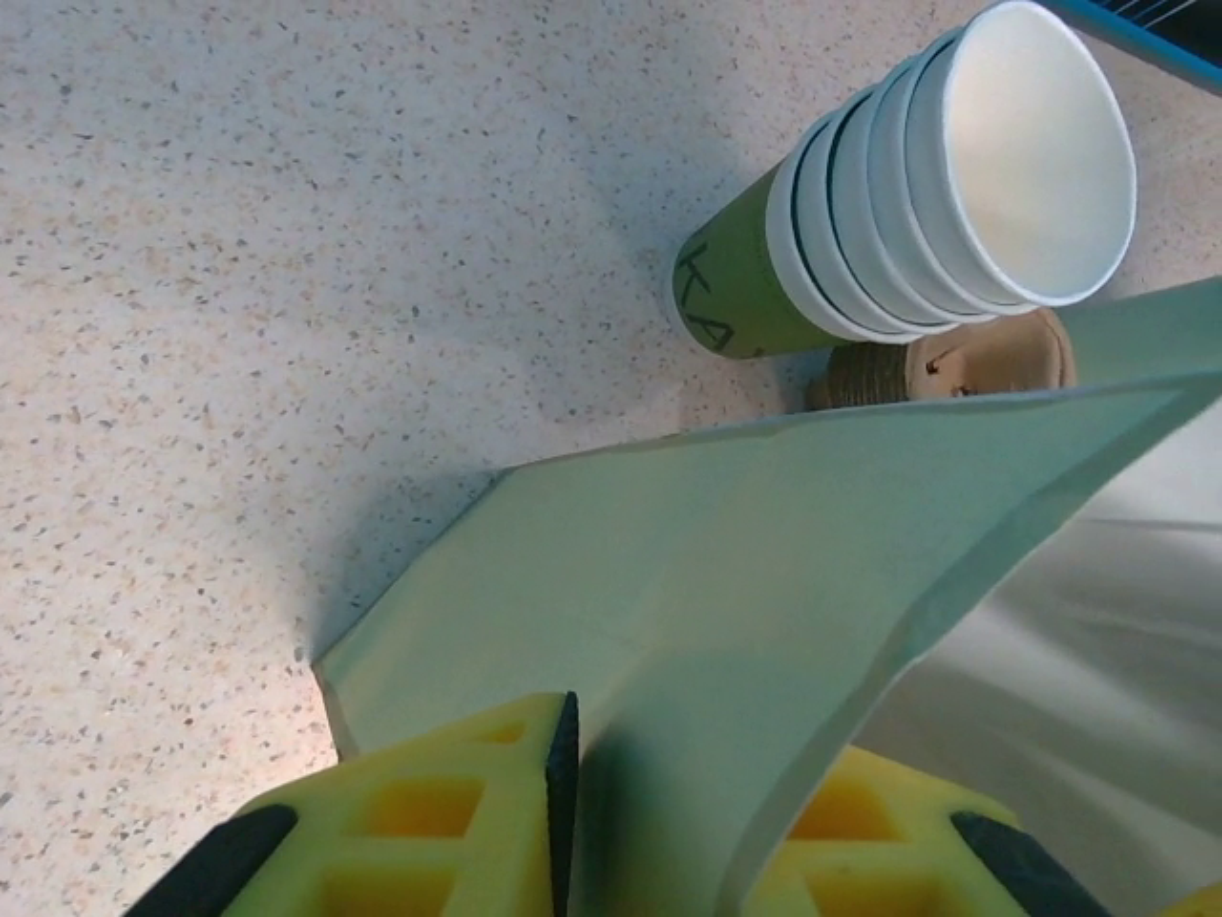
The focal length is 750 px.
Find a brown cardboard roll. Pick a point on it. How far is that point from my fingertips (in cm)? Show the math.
Where the fingertips would meet: at (621, 730), depth ≈ 9.3 cm
Brown cardboard roll: at (1016, 352), depth ≈ 34.7 cm
Ahead = object depth - fingertip depth = 34.7 - 9.3 = 25.4 cm
Right of the fingertips ≈ 19.0 cm
Down from the fingertips ≈ -8.4 cm
Distance = √(ahead² + right² + down²) = √(25.4² + 19.0² + (-8.4)²) = 32.8 cm
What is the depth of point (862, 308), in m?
0.249
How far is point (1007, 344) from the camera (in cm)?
34.8
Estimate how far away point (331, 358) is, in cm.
29.0
